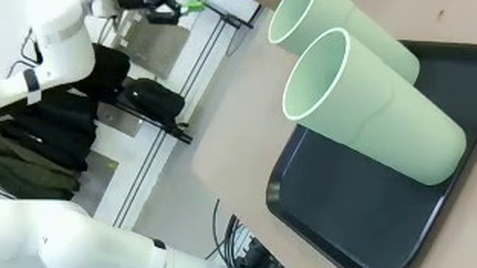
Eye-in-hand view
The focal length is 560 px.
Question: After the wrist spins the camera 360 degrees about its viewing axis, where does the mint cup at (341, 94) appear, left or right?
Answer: Right

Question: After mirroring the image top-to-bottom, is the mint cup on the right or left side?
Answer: Right

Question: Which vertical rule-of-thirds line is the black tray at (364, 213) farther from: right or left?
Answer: Left

